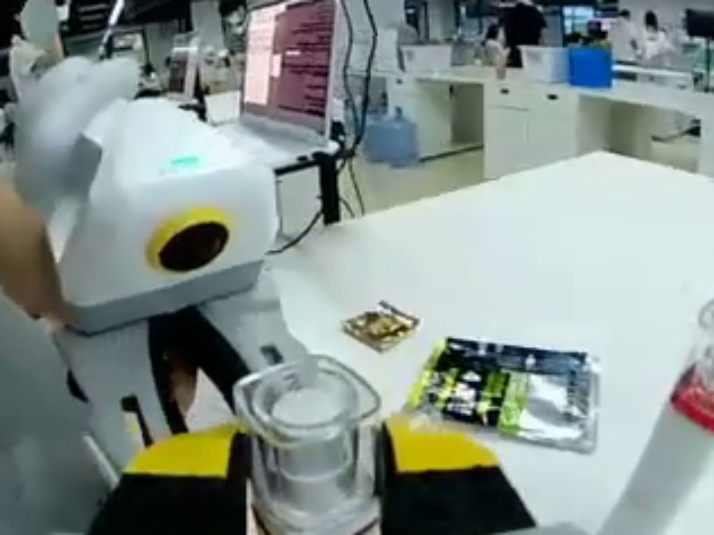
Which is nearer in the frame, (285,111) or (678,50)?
(285,111)

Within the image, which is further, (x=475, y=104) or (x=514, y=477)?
(x=475, y=104)

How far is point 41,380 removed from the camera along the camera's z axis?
33.5 centimetres

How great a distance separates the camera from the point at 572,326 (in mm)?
456

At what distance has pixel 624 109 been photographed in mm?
2590

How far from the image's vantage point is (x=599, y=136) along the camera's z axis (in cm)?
255.1

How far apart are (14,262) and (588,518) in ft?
1.200

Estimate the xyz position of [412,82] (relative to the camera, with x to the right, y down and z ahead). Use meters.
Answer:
(0.464, -1.472, 3.589)

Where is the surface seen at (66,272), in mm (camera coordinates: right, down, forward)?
(-85, 3, 122)

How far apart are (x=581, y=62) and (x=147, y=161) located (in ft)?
10.028

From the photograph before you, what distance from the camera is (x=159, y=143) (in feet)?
0.403

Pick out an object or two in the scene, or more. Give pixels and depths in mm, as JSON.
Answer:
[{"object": "small gold packet", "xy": [380, 326], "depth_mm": 488}, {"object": "sachet", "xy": [507, 389], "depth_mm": 377}]

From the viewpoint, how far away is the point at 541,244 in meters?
0.632

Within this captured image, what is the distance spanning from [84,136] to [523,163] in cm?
301.1

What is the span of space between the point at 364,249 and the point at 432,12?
5.304 metres

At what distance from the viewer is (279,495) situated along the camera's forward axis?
9.9 cm

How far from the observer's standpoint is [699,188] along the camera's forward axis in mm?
805

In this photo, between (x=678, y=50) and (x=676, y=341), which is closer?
(x=676, y=341)
